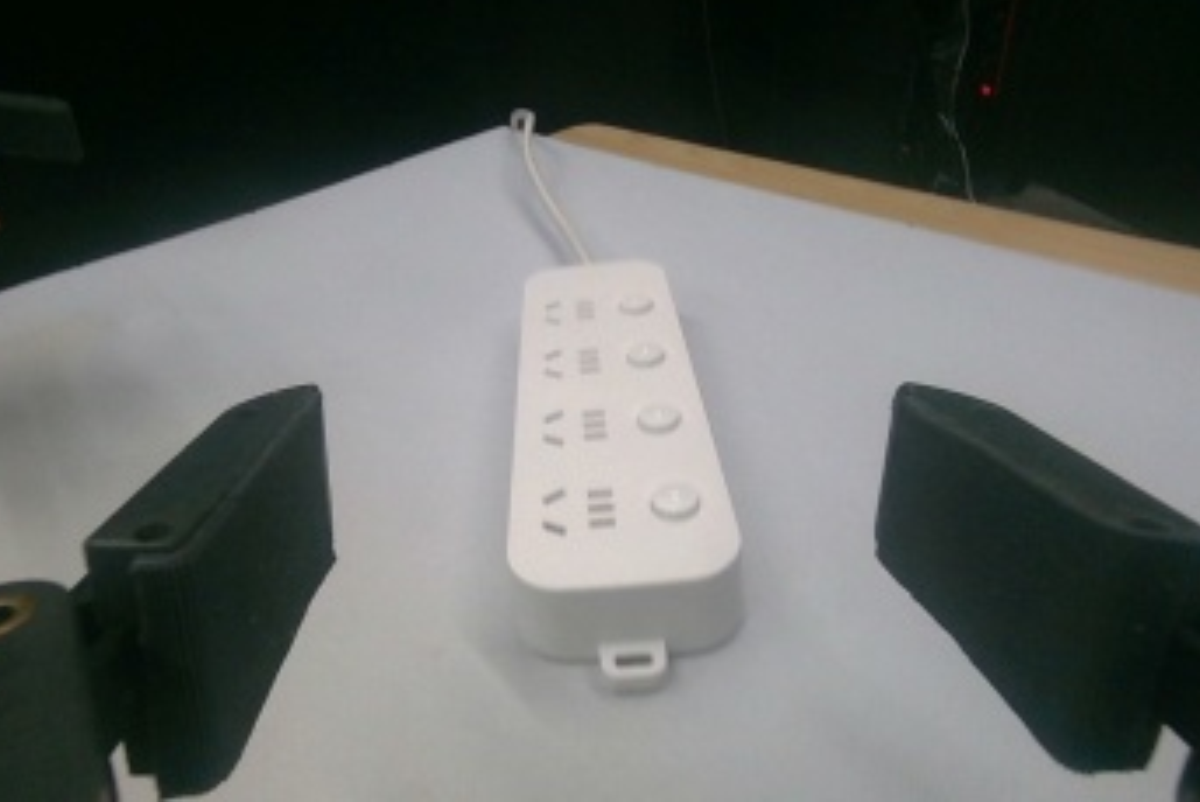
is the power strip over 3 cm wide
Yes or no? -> yes
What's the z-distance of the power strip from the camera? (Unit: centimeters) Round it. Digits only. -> 22
